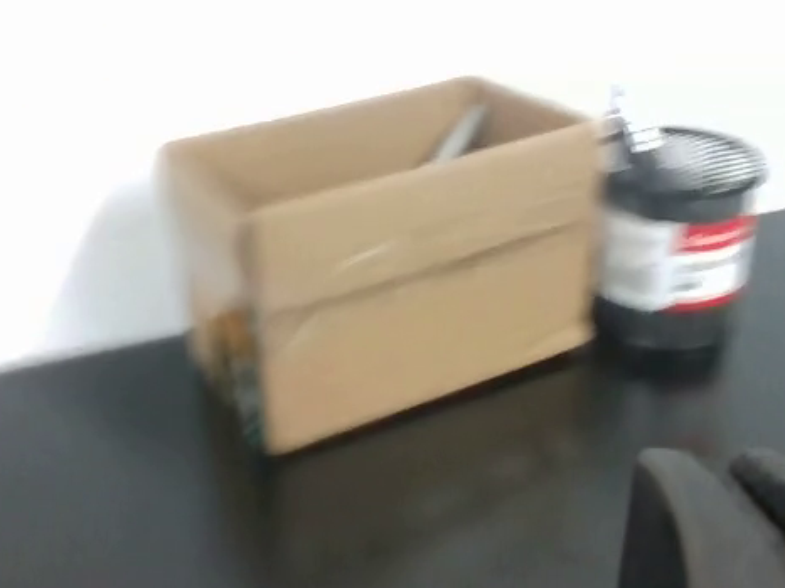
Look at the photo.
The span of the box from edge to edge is 22.0 centimetres.
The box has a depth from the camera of 48.9 centimetres.
